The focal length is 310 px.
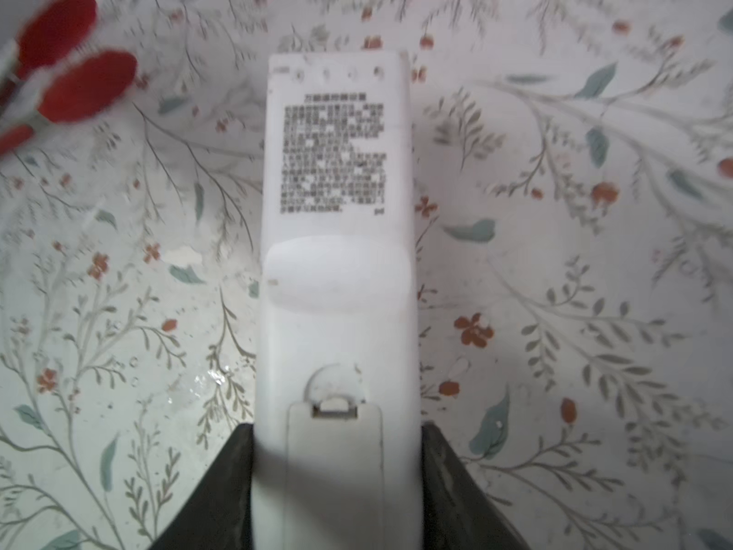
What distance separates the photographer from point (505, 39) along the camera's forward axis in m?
0.20

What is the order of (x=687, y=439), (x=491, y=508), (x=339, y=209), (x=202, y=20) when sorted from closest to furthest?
(x=491, y=508)
(x=339, y=209)
(x=687, y=439)
(x=202, y=20)

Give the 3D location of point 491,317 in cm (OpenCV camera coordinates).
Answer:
(6.1, 1.9, 16.0)

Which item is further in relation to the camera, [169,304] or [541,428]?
[169,304]

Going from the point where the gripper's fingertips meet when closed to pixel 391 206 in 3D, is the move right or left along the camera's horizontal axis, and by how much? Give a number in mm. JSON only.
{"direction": "right", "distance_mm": 17}

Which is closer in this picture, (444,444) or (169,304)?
(444,444)

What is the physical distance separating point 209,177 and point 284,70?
14.4 centimetres

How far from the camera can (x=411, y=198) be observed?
0.313 feet

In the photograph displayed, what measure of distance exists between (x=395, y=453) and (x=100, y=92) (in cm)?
34.4

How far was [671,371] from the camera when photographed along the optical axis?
0.14m

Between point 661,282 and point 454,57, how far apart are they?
16.5 centimetres

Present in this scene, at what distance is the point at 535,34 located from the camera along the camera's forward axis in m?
0.20

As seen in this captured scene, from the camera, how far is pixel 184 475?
160 millimetres

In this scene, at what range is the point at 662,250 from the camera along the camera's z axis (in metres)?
0.16

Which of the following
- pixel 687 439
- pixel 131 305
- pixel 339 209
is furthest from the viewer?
pixel 131 305

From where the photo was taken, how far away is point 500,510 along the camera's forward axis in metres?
0.14

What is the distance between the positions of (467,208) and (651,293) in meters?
0.09

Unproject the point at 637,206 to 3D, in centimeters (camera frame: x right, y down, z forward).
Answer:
(13.2, -3.2, 16.4)

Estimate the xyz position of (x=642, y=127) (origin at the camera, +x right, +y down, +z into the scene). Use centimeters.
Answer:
(14.4, -7.3, 17.5)

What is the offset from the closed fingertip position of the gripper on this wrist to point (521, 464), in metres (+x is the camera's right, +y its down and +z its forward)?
(0.076, 0.029, 0.047)

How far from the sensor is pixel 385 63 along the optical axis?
3.96 inches

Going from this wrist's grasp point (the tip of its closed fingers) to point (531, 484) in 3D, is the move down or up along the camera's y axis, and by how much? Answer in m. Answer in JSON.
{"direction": "down", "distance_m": 0.035}

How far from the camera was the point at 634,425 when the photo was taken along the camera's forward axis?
0.14 meters

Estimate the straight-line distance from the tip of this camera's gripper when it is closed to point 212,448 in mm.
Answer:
107

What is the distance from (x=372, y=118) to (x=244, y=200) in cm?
13.6

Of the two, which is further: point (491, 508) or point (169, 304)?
point (169, 304)

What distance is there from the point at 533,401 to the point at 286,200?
0.445 feet
